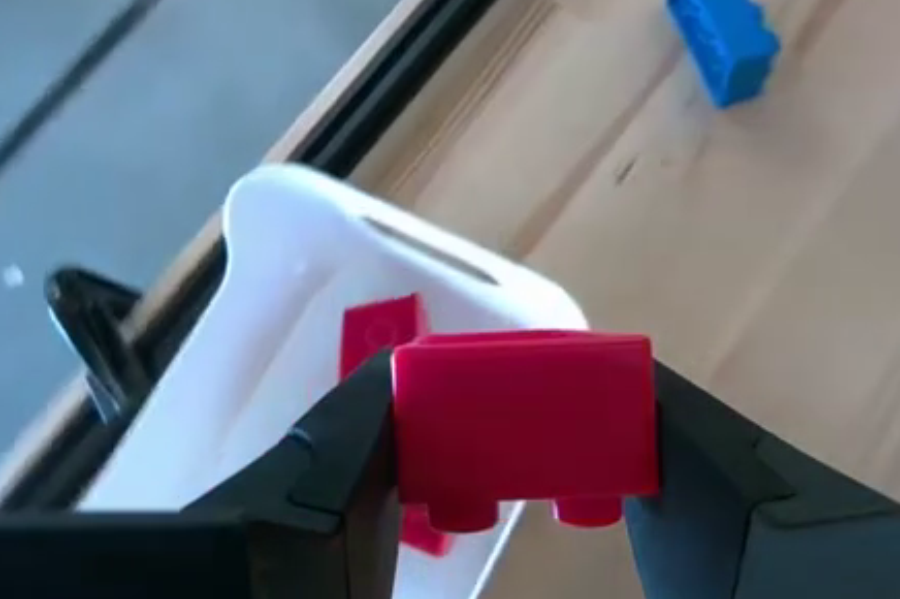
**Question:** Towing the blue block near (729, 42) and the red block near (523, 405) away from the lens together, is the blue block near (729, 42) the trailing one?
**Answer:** no

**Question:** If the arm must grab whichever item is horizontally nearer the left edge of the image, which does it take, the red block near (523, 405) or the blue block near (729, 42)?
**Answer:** the red block

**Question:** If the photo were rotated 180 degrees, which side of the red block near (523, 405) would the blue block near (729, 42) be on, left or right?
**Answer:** left

